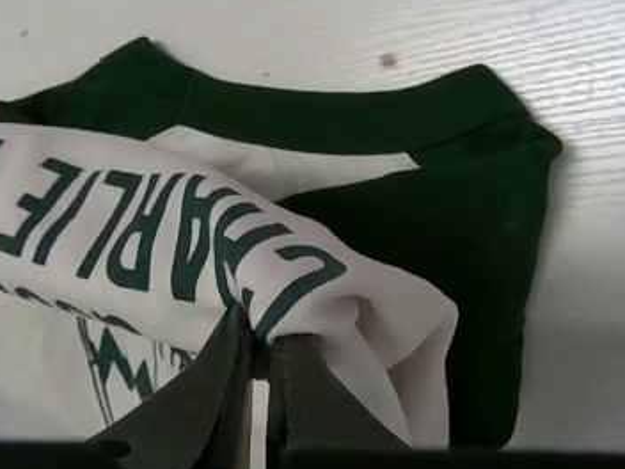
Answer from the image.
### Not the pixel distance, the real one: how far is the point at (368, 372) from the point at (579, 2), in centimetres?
16.7 cm

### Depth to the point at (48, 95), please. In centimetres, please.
35.5 cm

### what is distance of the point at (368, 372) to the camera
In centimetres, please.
14.3 cm

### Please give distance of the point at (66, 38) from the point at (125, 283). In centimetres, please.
23.4 cm

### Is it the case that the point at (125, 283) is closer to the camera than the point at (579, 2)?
yes

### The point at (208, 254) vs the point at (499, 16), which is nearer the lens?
the point at (208, 254)

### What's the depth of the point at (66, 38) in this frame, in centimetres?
35.1 cm

